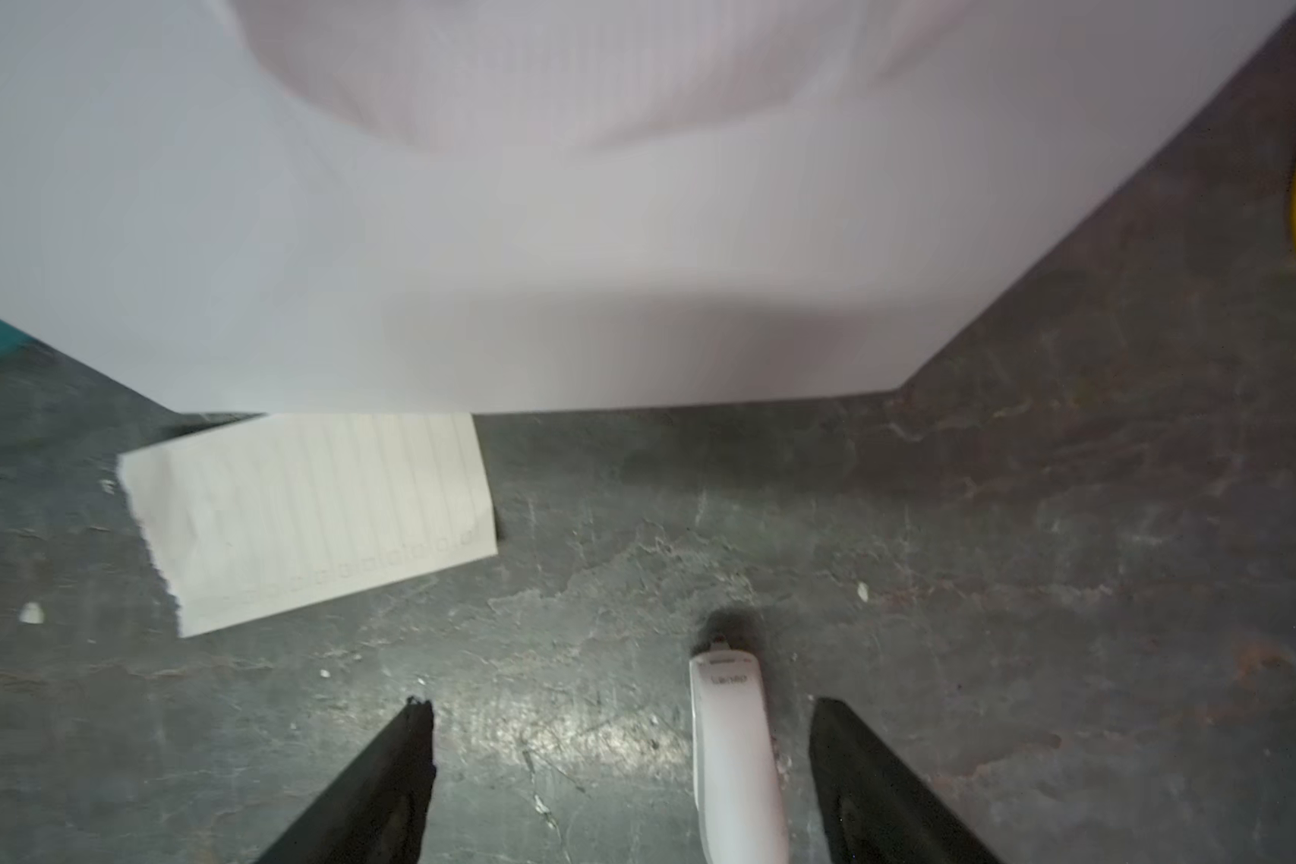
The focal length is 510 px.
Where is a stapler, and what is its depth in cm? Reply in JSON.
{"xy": [736, 773], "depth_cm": 15.6}
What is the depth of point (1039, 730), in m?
0.179
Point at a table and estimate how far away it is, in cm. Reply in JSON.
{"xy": [1077, 551], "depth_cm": 17.8}
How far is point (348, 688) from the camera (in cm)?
19.8
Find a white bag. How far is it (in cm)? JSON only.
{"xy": [525, 236], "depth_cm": 10.0}
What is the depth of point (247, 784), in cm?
20.1
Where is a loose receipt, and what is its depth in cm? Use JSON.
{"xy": [313, 521], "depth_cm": 19.8}
